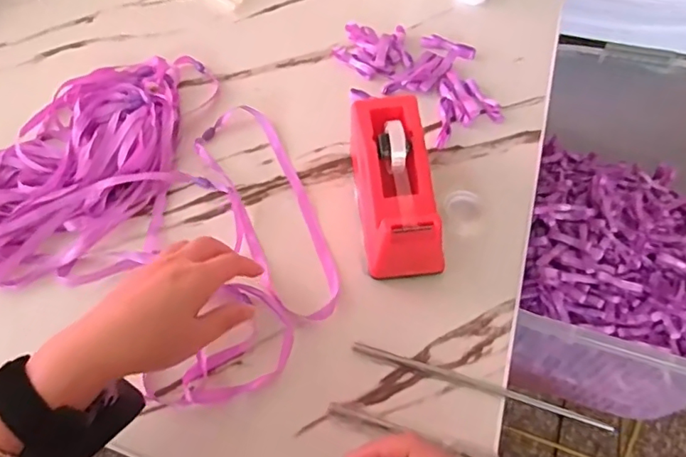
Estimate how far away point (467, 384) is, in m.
0.382
